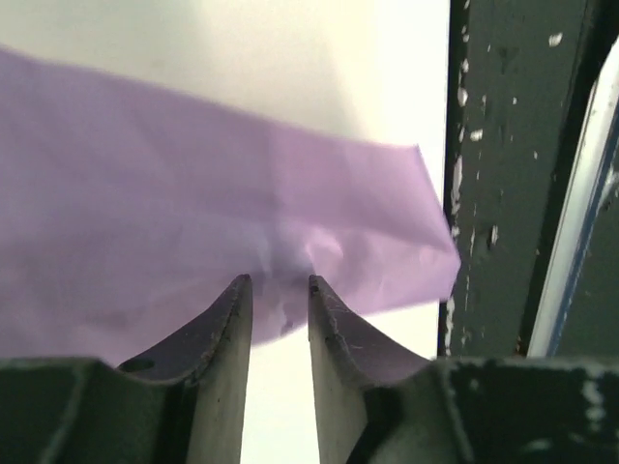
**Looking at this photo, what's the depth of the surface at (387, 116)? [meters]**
About 0.160 meters

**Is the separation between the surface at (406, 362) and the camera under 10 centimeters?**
Yes

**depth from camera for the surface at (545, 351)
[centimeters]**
About 24.8 centimeters

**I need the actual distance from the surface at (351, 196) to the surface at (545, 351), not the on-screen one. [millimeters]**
About 164 millimeters

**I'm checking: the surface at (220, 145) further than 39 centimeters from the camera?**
No

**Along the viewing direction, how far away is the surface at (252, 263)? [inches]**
About 7.2 inches

